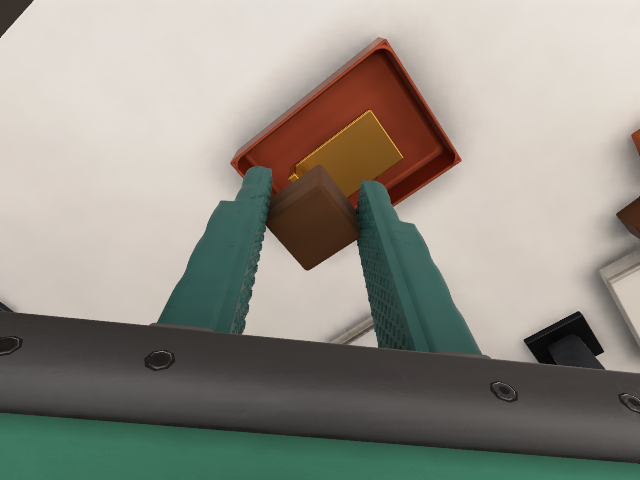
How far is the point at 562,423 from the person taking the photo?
2.77 inches

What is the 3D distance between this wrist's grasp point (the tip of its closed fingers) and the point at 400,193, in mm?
204

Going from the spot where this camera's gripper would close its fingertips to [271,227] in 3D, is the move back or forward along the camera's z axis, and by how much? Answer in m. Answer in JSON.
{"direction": "back", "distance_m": 0.027}

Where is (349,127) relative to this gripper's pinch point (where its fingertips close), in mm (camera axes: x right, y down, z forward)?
(27, -71, 143)

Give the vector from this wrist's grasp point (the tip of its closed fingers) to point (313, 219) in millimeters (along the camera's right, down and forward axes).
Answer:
(0, 12, -28)

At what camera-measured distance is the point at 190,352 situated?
7.3cm

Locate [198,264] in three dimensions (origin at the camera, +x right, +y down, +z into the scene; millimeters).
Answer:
(-33, 7, 117)

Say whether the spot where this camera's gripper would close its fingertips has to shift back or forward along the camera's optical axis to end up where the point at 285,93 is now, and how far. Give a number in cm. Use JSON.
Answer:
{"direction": "forward", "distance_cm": 17.5}

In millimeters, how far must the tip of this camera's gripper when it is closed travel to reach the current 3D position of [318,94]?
167

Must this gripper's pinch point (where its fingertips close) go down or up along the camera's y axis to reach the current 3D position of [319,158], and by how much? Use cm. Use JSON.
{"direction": "up", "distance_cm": 4.8}

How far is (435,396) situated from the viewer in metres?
0.07

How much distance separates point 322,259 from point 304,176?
39mm

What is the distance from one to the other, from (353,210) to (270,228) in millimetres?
43

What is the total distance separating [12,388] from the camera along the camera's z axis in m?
0.06

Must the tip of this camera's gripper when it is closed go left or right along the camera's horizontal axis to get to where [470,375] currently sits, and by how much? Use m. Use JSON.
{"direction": "right", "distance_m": 0.030}

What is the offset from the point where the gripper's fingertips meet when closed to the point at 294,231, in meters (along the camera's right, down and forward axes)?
(-0.008, 0.017, -0.025)

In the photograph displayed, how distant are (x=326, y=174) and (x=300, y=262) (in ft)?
0.14

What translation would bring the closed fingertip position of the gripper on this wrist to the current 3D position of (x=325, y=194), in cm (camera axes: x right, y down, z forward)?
(0.5, 0.2, -3.3)

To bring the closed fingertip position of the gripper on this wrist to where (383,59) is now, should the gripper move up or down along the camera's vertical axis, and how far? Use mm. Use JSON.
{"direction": "up", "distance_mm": 133}

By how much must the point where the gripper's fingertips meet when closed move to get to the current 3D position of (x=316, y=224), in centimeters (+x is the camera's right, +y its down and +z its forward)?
(0.1, 1.4, -2.7)
